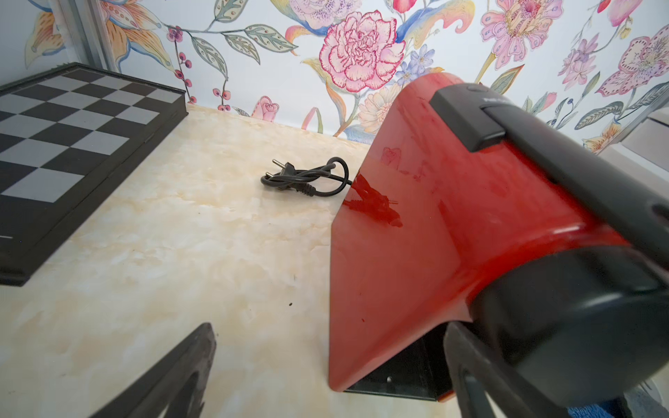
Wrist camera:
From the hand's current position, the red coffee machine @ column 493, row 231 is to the right.
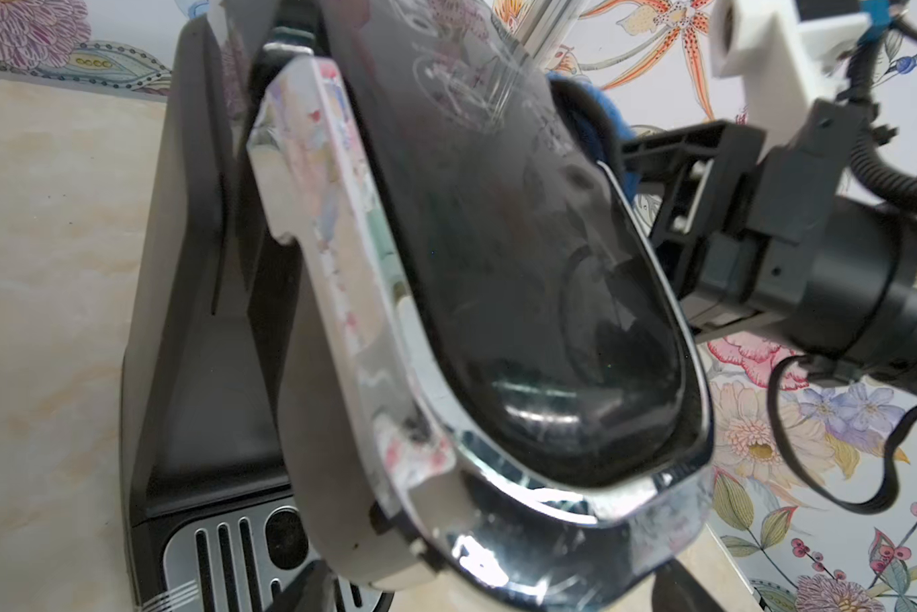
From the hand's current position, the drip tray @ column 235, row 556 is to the left.
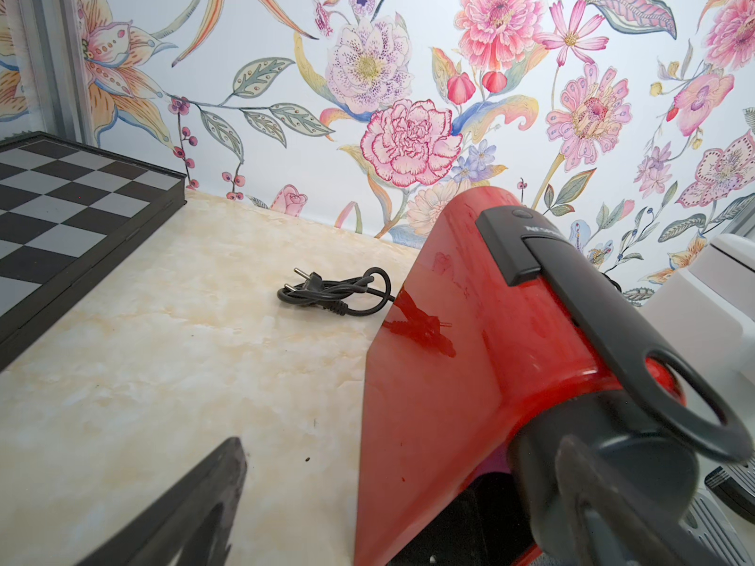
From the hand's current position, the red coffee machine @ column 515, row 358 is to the right.
